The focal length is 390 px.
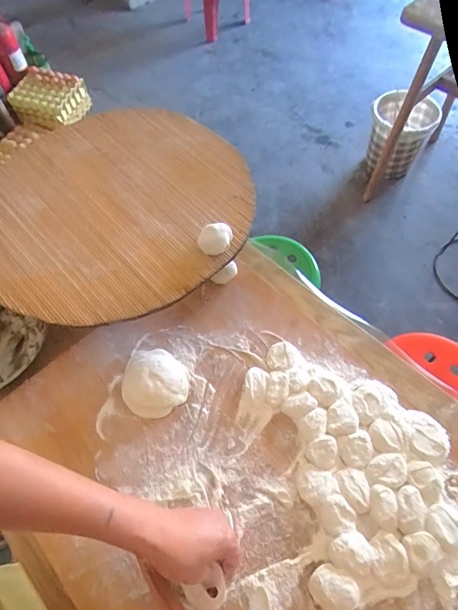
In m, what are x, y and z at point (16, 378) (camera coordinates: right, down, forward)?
(-0.334, 0.116, 0.615)

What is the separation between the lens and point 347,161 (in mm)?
1765

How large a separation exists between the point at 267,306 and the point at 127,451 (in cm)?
31.2

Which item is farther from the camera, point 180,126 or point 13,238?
point 180,126

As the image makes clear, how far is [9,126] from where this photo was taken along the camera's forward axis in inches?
75.89

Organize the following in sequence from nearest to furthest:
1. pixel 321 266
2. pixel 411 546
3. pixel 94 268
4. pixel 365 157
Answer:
pixel 411 546
pixel 94 268
pixel 321 266
pixel 365 157

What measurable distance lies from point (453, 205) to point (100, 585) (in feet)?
5.68

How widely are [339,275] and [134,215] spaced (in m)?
1.07

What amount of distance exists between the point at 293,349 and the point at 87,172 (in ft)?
1.53

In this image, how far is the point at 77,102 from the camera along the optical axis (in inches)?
75.51

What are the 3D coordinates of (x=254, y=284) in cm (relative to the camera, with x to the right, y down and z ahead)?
(4.4, -3.6, 68.4)

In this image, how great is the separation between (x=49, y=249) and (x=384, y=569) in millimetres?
634

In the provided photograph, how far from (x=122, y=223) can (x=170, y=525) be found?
17.12 inches

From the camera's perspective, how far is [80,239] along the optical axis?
61.8 centimetres

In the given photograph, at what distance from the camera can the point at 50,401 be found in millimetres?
603

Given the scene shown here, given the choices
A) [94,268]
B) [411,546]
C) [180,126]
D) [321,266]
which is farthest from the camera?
[321,266]

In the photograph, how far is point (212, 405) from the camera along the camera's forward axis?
0.59 metres

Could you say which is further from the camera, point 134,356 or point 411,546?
point 134,356

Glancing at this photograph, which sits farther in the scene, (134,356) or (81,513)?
(134,356)

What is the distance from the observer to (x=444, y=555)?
47.6 centimetres

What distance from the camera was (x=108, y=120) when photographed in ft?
2.48

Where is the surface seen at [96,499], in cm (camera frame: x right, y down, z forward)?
(-12.8, 18.7, 37.8)

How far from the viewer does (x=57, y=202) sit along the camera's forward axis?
2.179ft
